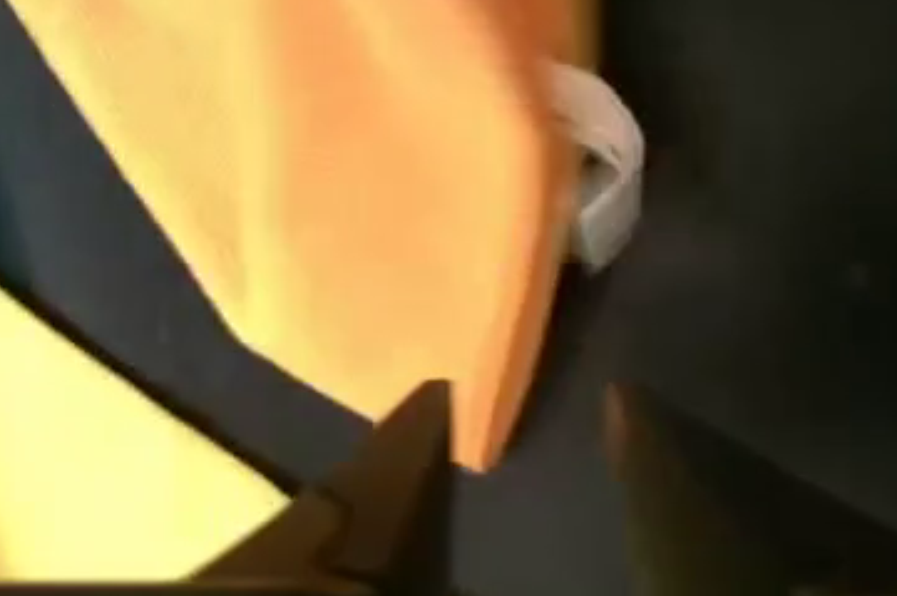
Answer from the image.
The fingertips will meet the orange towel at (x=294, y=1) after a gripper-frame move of 5 cm left, 5 cm up and 8 cm forward.
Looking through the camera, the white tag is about 15 cm away.
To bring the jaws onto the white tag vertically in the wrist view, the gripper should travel 3 cm up.
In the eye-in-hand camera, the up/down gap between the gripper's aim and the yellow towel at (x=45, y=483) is 8 cm down.
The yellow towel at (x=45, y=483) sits 23 cm from the camera.
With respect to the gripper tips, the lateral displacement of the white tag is 2 cm right.
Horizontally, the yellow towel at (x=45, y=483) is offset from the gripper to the left.
